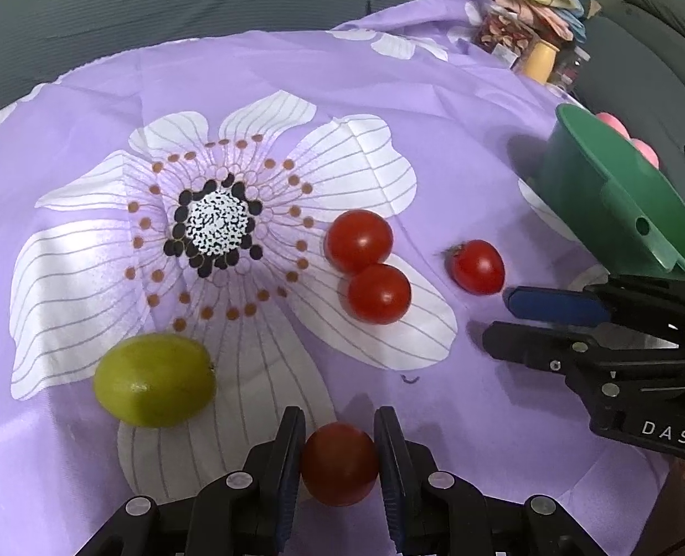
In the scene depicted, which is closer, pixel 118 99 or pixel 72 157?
pixel 72 157

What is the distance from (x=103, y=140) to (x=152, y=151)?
6.8 centimetres

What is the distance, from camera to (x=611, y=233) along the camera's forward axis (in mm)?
173

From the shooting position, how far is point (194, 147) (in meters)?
0.162

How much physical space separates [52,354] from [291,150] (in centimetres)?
15.2

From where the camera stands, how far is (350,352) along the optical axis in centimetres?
14.7

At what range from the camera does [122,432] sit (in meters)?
0.095

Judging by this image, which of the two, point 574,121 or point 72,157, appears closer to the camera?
point 72,157

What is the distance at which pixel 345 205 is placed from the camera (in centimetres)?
18.4

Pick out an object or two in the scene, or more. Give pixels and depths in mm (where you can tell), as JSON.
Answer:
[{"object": "yellowish jar", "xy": [542, 60]}, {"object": "green fruit", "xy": [155, 379], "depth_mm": 96}, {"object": "single pointed tomato", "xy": [476, 265], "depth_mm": 166}, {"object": "purple flowered cloth", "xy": [244, 71], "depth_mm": 271}]

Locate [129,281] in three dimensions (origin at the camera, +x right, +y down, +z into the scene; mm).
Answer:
(-95, -2, 132)

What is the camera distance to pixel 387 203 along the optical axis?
0.631 feet

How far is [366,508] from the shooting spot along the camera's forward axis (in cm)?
10.5

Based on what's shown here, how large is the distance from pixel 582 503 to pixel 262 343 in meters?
0.167

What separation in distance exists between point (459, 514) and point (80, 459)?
115mm

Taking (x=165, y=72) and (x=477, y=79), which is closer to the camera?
(x=165, y=72)

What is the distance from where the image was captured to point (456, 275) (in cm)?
17.5

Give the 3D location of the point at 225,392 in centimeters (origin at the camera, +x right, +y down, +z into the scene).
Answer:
(-4.7, 4.5, 12.6)
